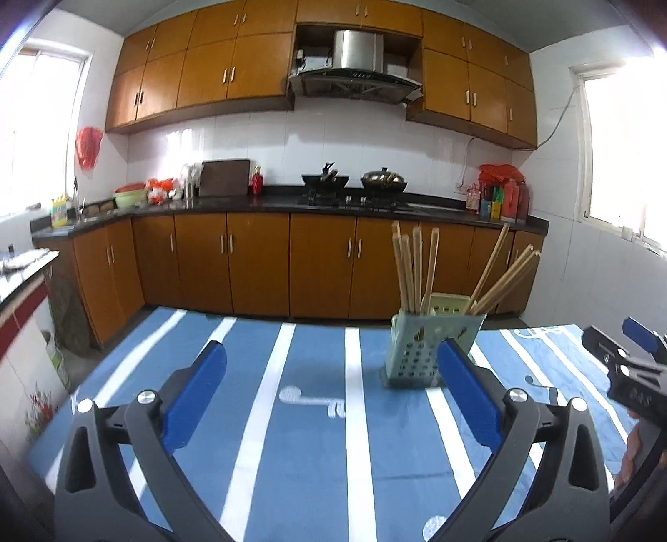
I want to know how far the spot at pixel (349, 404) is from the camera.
about 0.34 m
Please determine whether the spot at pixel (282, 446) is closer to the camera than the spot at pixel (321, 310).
yes
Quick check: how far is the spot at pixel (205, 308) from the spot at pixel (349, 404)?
about 1.55 m
